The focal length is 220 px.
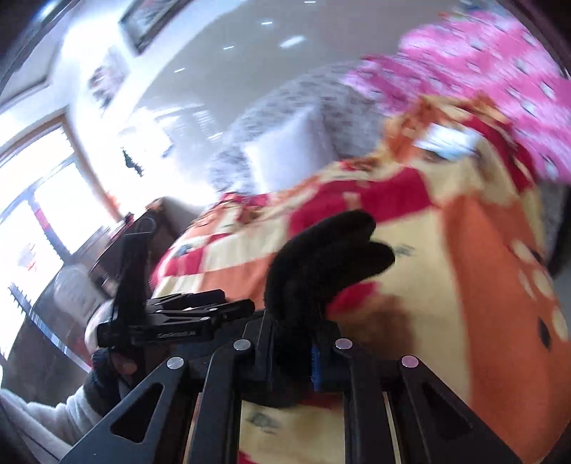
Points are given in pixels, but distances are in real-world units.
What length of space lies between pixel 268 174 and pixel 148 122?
52.47 inches

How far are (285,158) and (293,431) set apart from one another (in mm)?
863

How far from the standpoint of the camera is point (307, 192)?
571mm

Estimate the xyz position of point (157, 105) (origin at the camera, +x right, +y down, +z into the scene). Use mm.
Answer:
(-999, -1054, 1178)

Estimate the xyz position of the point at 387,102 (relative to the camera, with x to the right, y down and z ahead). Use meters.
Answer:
(0.382, -0.559, 0.665)

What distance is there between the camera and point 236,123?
3.353 ft

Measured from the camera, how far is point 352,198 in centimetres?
33.5

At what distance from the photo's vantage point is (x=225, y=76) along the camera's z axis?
3.108 ft

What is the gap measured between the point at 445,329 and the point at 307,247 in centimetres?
16.4

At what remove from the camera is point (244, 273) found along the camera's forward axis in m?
0.409

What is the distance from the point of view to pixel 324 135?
809 millimetres

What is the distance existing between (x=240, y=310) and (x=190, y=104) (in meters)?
1.496

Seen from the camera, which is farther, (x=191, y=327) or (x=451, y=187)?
(x=451, y=187)

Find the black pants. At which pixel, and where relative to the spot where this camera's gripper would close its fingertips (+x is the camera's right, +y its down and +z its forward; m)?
[321, 261], offset (0.013, -0.029, -0.033)

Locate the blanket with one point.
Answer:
(482, 286)

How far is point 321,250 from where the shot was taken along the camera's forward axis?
97 mm

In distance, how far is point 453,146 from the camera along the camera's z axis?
27.3 cm

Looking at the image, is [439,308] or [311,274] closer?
[311,274]

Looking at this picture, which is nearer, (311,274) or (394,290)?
(311,274)
